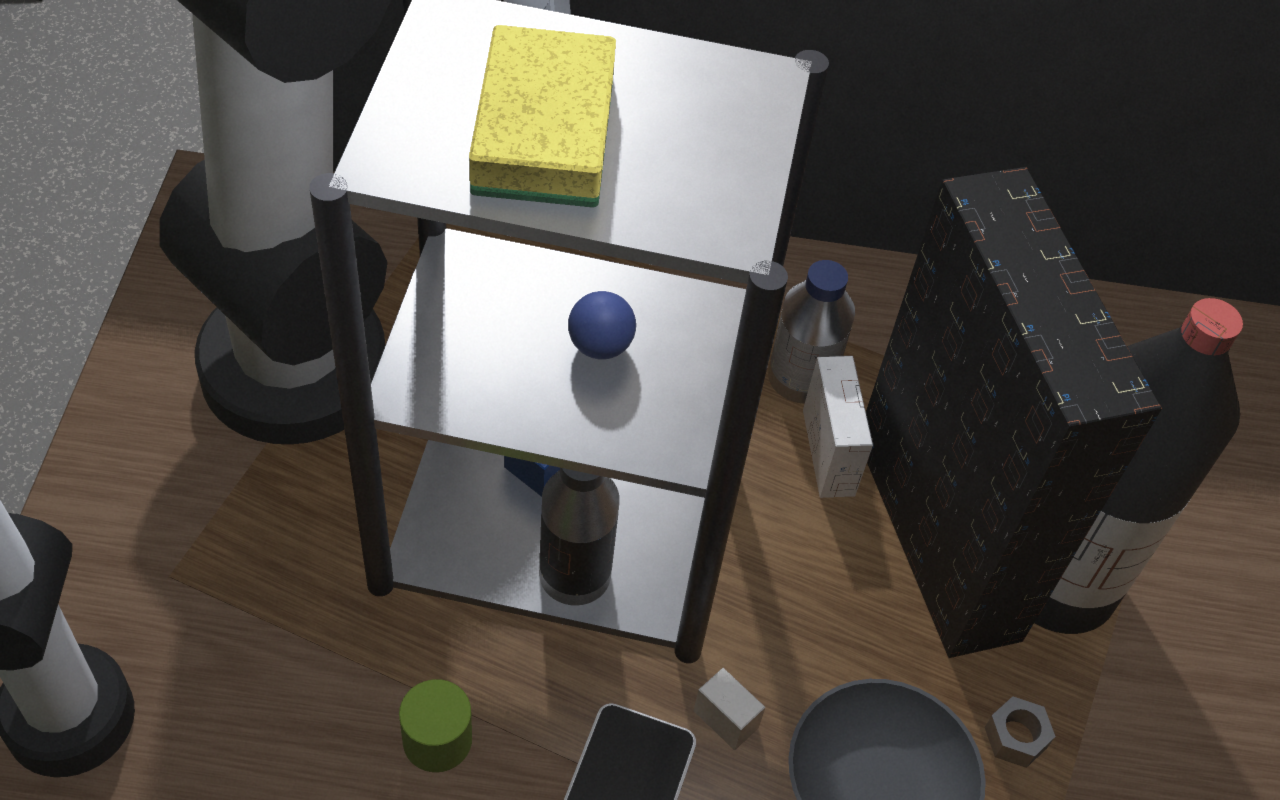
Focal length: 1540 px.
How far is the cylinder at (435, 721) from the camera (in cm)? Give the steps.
True size ≈ 6.1 cm
Edges: (435, 679), (435, 771)
Size in the image = 771 - 679 = 92 px
Distance from the camera = focal length · true size / size in the image = 1540 · 6.1 / 92 = 102.1 cm
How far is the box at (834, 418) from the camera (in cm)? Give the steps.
True size ≈ 10.7 cm
Edges: (823, 357), (850, 495)
Size in the image = √((850 - 823)² + (495 - 357)²) = 141 px
Distance from the camera = focal length · true size / size in the image = 1540 · 10.7 / 141 = 116.9 cm
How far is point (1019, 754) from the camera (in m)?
1.041
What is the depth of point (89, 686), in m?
0.979
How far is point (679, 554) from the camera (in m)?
1.121
